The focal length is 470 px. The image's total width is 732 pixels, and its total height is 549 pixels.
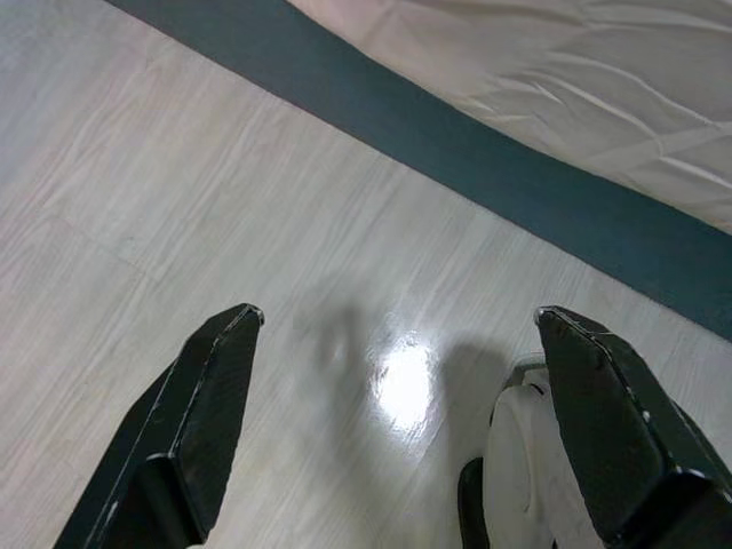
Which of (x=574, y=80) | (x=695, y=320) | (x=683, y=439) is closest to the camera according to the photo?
(x=683, y=439)

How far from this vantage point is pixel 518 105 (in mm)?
318

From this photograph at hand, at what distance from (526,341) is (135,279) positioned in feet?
1.542

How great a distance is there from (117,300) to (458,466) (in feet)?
1.444

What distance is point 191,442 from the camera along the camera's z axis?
7.1cm

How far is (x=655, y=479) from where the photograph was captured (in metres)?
0.068

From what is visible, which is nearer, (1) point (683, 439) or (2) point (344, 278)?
(1) point (683, 439)

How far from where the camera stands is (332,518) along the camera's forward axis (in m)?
0.500

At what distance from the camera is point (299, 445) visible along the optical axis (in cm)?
52.1

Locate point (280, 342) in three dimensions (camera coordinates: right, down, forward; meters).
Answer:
(-0.104, 0.082, 0.547)

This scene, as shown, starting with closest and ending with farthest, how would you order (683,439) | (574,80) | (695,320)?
(683,439) → (574,80) → (695,320)

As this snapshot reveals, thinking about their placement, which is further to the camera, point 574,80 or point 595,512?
point 574,80

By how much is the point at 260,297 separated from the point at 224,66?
0.304 meters

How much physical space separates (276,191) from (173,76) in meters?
0.238

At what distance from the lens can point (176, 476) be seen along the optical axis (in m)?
0.068

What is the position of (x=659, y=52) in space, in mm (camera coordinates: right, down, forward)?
(151, -115, 242)

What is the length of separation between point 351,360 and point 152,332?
0.235 m

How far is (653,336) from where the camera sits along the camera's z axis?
53.3 cm

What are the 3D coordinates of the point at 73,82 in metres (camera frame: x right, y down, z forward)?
(-0.408, -0.261, 0.640)

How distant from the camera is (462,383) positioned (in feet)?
1.740

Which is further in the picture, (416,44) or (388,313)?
(388,313)

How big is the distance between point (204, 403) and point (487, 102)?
311 millimetres

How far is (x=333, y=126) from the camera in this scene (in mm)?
582
